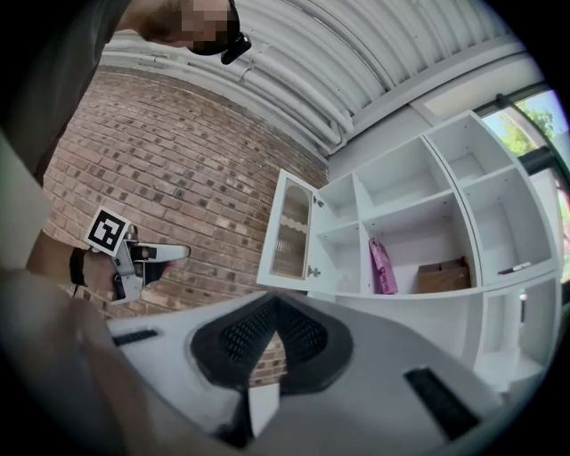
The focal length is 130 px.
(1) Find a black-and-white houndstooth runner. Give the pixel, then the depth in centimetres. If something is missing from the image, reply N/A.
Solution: N/A
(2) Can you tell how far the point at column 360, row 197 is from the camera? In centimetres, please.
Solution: 61.4
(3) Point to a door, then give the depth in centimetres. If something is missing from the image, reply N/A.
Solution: column 293, row 234, 68.3 centimeters
